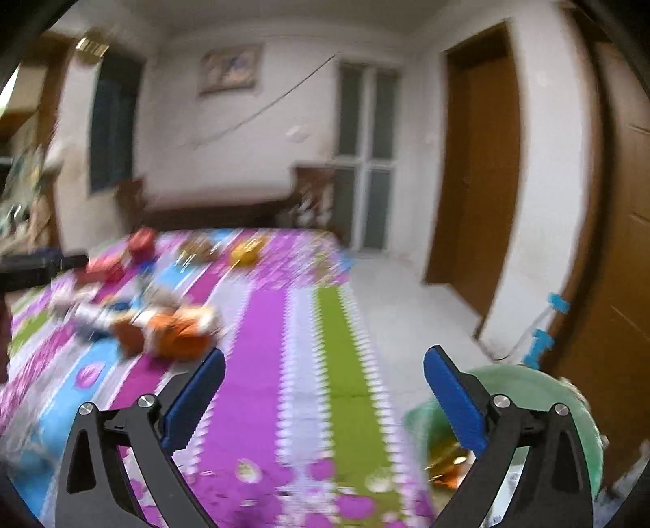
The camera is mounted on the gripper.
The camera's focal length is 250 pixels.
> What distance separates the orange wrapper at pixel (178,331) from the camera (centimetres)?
20.3cm from the camera.
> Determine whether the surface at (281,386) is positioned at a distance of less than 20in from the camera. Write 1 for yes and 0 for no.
1
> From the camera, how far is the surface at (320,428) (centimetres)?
16.2cm.
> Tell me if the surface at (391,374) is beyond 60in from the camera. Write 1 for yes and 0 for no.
0
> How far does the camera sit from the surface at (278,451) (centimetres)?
14.0cm.
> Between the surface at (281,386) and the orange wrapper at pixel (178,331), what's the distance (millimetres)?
That's roughly 110mm.
